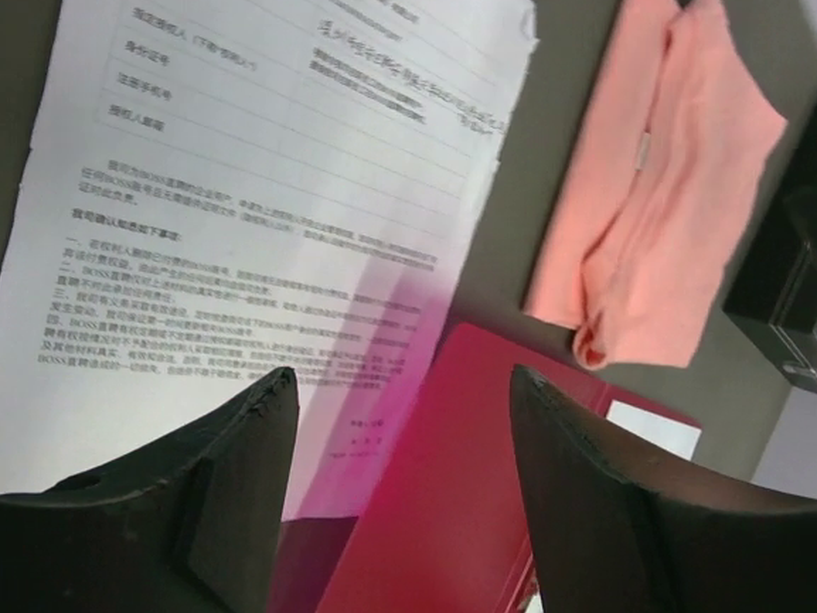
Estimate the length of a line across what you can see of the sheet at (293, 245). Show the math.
Physical size ≈ 20.7 cm
Edge pixels: (21, 183), (456, 283)
Size in the image = √((456 - 21)² + (283 - 183)²) = 446 px
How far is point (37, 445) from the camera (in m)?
0.207
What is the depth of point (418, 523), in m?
0.332
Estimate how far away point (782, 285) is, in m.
0.520
